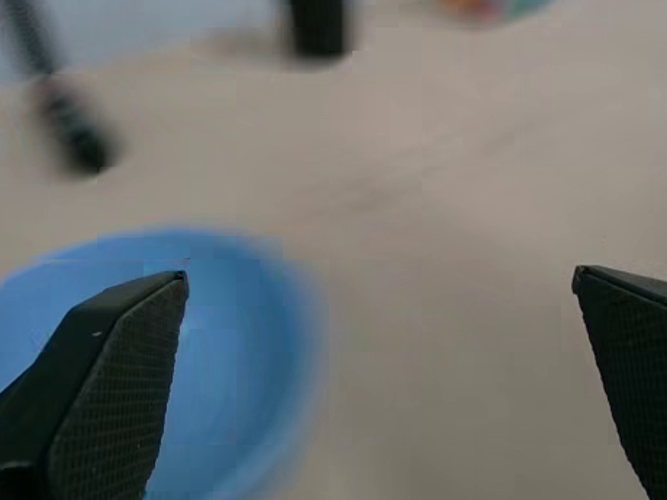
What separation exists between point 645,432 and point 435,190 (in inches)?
10.87

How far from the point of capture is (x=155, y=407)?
3.38 inches

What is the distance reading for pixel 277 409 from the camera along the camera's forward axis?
194 millimetres

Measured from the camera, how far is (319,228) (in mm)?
331

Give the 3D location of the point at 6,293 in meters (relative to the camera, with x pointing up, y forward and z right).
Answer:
(-0.018, 0.234, -0.134)

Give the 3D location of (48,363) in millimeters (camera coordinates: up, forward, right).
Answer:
(-13, 67, -33)

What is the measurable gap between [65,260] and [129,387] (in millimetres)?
194

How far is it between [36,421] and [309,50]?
512mm

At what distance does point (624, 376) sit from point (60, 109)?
1.459 feet

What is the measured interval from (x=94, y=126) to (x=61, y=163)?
0.171 feet

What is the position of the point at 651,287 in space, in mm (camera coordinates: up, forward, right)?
(-6, 84, 46)

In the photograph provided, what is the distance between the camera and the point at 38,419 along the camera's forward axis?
6.0 cm

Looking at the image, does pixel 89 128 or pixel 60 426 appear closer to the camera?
pixel 60 426

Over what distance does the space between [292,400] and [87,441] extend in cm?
12.5

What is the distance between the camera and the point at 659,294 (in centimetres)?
8.0

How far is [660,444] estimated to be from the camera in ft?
0.253

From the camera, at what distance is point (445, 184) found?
0.353 meters

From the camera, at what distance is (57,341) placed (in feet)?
0.230

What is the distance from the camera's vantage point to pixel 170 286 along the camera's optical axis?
0.308 ft
